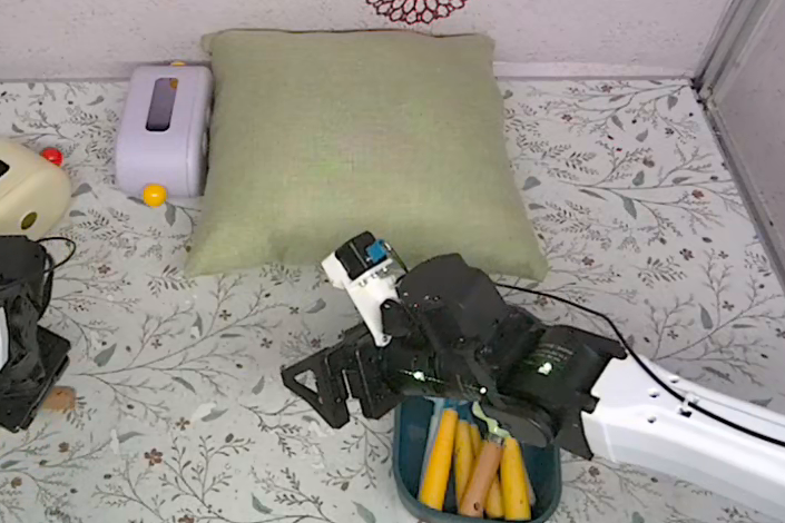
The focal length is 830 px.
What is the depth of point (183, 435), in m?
0.901
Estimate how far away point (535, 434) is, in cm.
57.8
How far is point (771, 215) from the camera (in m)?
1.148
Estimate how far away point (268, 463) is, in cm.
88.3
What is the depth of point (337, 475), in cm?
87.4
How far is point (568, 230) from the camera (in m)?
1.076
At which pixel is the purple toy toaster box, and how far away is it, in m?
(167, 117), 1.067 m
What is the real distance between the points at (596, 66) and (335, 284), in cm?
74.5
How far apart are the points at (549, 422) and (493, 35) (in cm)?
76.8
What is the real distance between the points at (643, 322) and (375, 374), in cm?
45.9
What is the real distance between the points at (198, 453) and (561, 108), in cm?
71.7
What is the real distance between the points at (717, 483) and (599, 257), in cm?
56.1
